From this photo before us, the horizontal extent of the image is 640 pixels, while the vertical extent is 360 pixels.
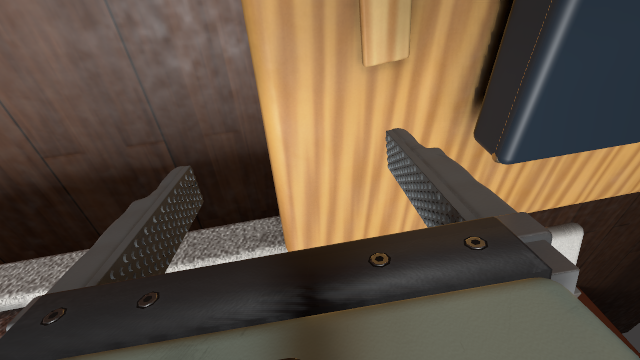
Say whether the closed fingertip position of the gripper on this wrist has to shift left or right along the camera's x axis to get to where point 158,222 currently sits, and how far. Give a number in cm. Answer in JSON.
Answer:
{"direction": "left", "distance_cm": 5.2}

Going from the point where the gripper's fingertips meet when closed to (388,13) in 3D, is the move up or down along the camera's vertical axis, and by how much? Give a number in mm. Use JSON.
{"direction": "up", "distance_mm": 111}

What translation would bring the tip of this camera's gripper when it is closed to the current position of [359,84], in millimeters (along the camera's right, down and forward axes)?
(49, -72, 82)

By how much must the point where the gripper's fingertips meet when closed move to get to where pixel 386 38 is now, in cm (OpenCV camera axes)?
(6.6, -9.8, 5.4)

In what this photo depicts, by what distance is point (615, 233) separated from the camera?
2.182 meters

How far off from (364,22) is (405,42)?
3.7cm

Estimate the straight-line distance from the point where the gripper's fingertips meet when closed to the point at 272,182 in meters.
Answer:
1.143

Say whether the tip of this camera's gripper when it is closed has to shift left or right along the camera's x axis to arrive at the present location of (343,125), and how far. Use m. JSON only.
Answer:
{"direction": "right", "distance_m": 0.037}

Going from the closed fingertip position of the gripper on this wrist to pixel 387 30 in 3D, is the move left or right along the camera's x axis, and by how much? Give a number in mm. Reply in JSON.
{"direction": "right", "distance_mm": 66}

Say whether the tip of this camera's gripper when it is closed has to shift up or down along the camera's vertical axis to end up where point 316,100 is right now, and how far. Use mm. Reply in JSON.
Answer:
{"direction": "up", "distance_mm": 59}

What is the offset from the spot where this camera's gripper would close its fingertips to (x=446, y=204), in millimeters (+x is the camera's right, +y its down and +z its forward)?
(58, 16, -80)

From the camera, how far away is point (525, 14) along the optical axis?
0.208 metres

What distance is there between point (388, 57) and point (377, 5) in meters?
0.039

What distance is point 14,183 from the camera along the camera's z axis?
109.4 centimetres

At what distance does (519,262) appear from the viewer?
0.062 meters

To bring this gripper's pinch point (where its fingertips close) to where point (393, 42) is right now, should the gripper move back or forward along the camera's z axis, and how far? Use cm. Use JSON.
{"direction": "forward", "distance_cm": 5.7}

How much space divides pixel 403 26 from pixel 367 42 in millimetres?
28

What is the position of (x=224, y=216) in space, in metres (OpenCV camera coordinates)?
(-0.411, 0.157, 1.379)

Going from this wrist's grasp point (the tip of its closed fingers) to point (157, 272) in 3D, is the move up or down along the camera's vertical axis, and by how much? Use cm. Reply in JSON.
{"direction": "down", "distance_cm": 4.5}

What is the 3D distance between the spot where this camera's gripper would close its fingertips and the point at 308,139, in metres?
0.110
